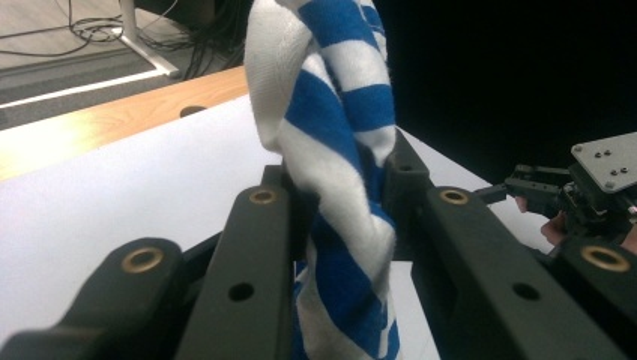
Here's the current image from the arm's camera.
[request] How far back from the lens is pixel (229, 45)?
[reply] About 180.2 cm
[request] So how far away from us is pixel (33, 198) in this picture?
[reply] About 30.0 cm
[request] Pixel (217, 164) closer than pixel (265, 26)? True or false?
[reply] False
[request] Which of pixel (173, 50) or pixel (325, 23) is the shorter distance from the camera?
[reply] Pixel (325, 23)
[request] distance from pixel (325, 23) to pixel (320, 212)?
[reply] About 4.5 cm
[request] Using depth, how far is pixel (265, 26) from pixel (173, 50)?
[reply] About 210.2 cm
